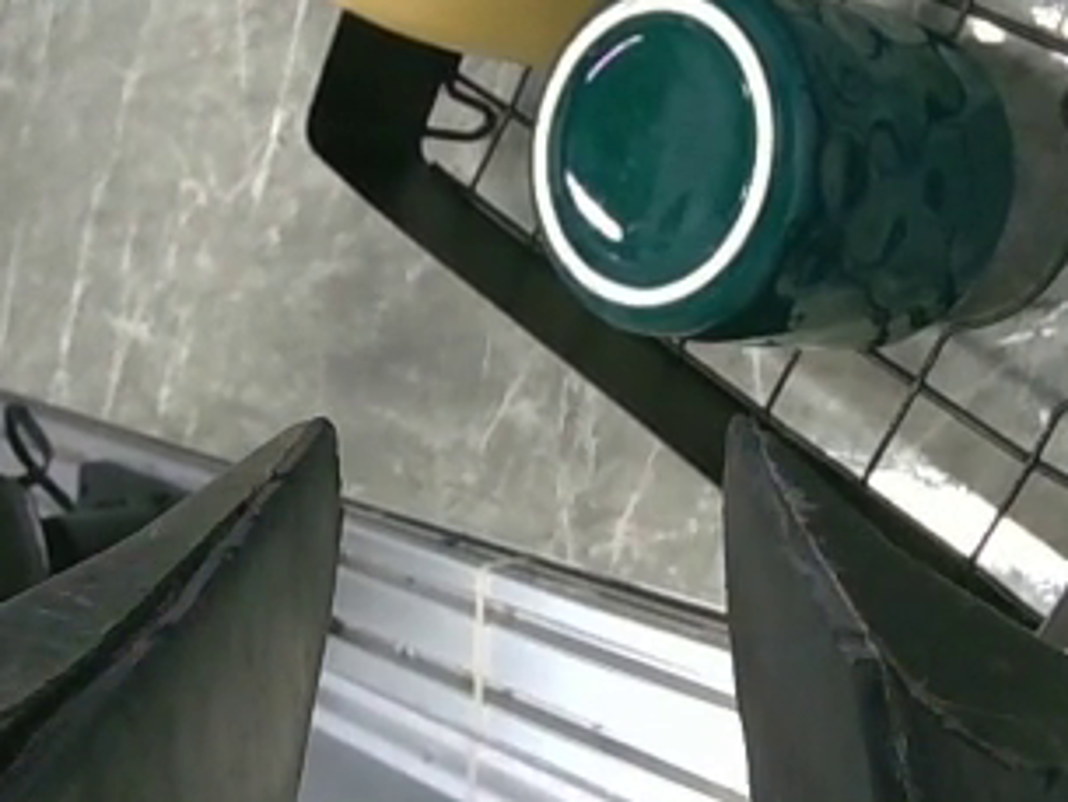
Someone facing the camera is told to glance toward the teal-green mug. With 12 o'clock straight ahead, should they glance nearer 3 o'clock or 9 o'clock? 9 o'clock
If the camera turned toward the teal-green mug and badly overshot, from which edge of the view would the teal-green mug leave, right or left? left
